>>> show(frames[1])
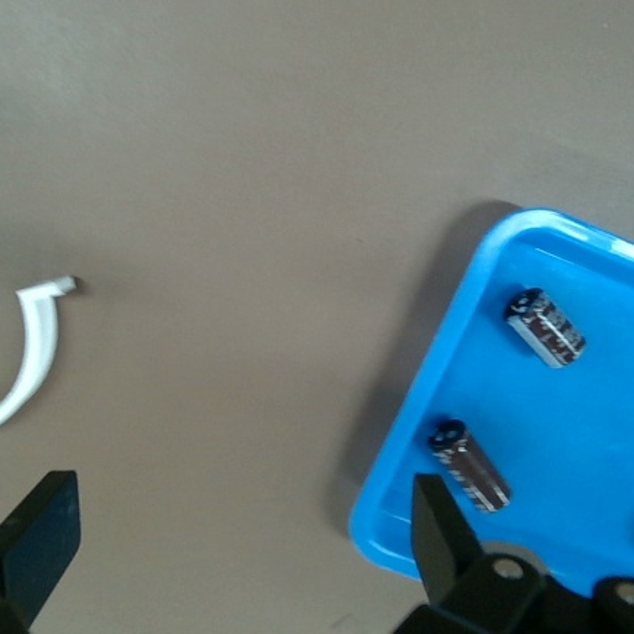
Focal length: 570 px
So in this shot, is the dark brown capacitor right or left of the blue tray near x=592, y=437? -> Left
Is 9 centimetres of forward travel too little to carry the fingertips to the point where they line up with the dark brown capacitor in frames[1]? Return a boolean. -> True
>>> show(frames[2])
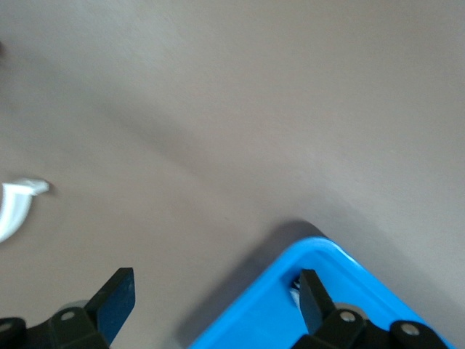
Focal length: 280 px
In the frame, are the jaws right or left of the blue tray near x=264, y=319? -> Left
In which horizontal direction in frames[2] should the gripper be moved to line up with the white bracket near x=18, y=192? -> Left
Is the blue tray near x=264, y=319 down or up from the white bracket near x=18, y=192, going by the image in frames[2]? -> Down
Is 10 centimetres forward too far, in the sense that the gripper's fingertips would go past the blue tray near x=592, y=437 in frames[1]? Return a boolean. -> False
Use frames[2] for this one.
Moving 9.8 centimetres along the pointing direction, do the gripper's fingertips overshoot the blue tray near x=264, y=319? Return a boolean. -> False
